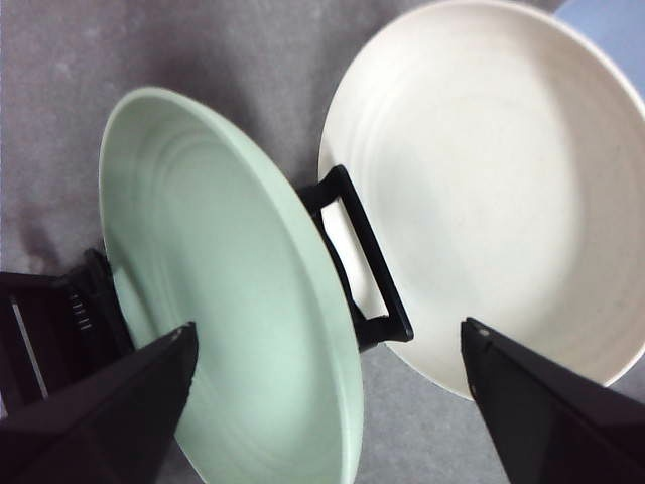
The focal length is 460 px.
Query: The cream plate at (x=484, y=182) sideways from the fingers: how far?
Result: right 8 centimetres
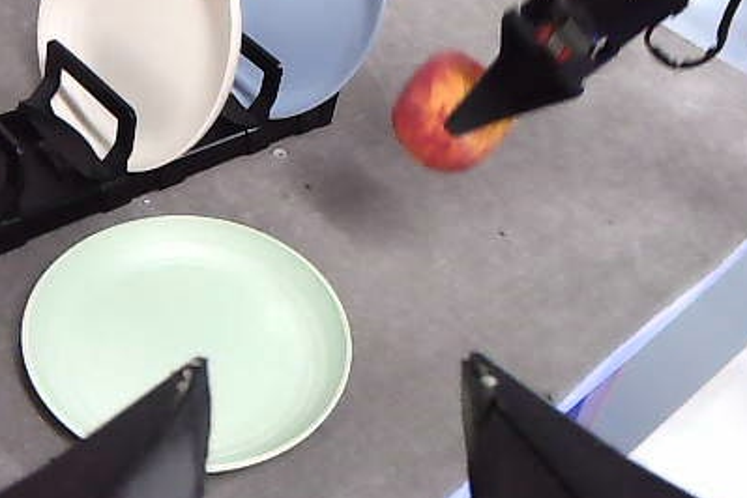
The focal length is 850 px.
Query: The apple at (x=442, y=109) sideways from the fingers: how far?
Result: right 7 centimetres
